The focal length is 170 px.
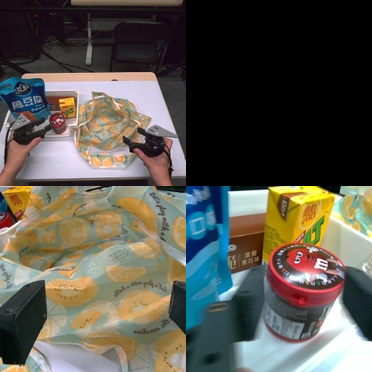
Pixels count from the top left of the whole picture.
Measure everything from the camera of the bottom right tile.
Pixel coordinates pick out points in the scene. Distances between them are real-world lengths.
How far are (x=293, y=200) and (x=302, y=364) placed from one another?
5.36 inches

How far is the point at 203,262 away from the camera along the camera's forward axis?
0.401ft

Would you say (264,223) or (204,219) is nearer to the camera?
(204,219)

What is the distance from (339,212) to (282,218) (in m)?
0.11

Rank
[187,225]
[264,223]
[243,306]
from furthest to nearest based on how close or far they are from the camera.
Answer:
[264,223]
[187,225]
[243,306]

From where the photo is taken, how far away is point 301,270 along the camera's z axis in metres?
0.10

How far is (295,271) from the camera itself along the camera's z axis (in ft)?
0.31

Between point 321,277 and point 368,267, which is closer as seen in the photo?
point 321,277

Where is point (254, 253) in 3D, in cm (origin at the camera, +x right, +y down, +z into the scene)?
(-3.1, -3.3, 21.9)

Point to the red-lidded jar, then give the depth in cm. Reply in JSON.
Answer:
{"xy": [302, 290], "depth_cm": 8.5}

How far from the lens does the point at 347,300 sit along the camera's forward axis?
91mm

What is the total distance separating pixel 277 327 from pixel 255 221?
156 mm

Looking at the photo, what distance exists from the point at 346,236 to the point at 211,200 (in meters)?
0.14

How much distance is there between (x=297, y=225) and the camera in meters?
0.16

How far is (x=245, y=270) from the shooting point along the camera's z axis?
0.755 feet

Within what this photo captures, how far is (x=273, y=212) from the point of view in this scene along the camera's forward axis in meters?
0.17

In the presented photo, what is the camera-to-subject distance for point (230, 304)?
0.07 meters

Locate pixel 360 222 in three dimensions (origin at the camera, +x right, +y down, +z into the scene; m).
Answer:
(0.102, -0.070, 0.201)
